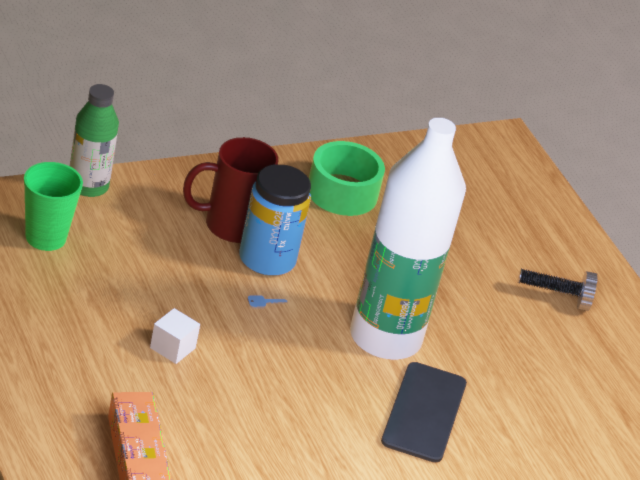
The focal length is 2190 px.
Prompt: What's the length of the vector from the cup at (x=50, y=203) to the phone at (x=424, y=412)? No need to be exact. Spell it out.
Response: fifty centimetres

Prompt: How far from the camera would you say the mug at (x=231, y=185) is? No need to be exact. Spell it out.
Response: two hundred sixty-two centimetres

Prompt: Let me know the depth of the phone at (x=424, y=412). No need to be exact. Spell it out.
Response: two hundred forty-nine centimetres

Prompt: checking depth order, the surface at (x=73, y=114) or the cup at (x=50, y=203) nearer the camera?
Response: the cup at (x=50, y=203)

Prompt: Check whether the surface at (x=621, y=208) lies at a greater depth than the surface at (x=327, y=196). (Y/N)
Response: Y

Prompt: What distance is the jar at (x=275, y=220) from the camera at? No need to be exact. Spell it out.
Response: two hundred fifty-eight centimetres

